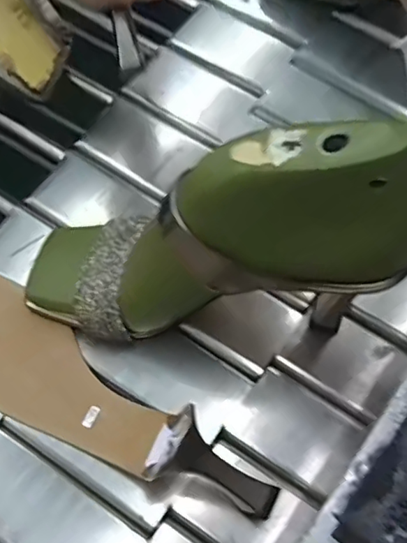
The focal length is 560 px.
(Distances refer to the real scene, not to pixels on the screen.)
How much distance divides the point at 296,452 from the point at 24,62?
1.190 ft

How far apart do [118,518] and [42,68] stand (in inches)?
14.03

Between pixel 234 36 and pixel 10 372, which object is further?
pixel 234 36

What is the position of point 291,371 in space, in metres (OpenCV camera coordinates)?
(0.060, 0.071, 0.391)

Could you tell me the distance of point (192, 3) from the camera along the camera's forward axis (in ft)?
1.85

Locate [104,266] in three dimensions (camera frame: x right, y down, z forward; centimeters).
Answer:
(-6.6, -0.1, 37.7)

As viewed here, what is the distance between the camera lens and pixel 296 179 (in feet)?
0.92

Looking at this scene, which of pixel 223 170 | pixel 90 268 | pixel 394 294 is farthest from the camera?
pixel 394 294

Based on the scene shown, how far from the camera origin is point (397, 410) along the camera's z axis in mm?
326

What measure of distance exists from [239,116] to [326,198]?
0.23 m

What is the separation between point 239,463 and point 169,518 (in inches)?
2.31

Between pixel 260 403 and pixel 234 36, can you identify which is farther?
pixel 234 36

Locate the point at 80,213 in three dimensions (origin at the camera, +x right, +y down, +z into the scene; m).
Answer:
(-0.094, -0.041, 0.442)

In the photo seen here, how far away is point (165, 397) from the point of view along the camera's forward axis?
14.63 inches

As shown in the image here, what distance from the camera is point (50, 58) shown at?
0.49 metres

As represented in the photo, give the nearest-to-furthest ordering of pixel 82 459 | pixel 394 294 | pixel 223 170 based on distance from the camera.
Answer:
pixel 223 170 → pixel 82 459 → pixel 394 294

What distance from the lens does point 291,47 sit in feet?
1.80

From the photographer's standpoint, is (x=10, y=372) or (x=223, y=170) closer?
(x=223, y=170)

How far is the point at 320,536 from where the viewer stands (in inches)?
11.14

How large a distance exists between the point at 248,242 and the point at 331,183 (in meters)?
0.05

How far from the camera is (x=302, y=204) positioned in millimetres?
289

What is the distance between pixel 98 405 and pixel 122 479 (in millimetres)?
52

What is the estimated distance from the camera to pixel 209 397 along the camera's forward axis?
373mm
